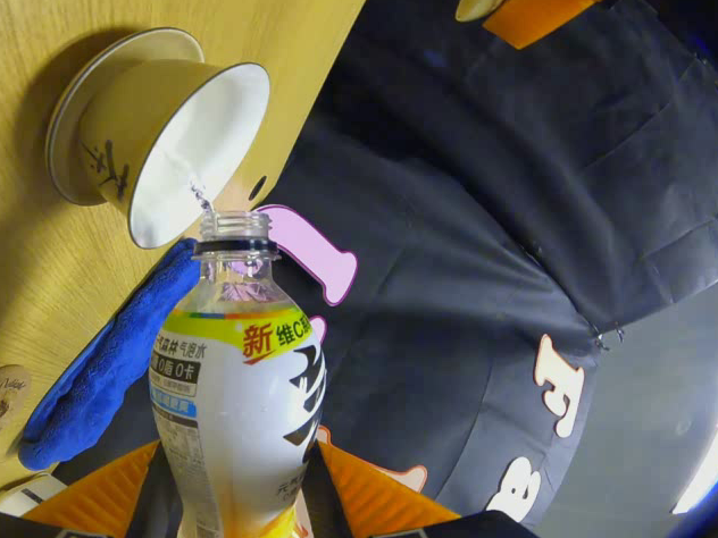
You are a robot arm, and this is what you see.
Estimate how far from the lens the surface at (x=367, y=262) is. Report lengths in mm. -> 806 millimeters from the camera.
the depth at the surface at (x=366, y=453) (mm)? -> About 618 millimeters from the camera.
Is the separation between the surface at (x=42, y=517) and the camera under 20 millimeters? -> No.
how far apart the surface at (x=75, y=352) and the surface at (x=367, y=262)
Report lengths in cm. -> Estimated: 64.1 centimeters.
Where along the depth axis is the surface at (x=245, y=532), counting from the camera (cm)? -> It's roughly 8.9 centimeters from the lens.
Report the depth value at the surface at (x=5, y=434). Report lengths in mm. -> Approximately 143 millimeters.
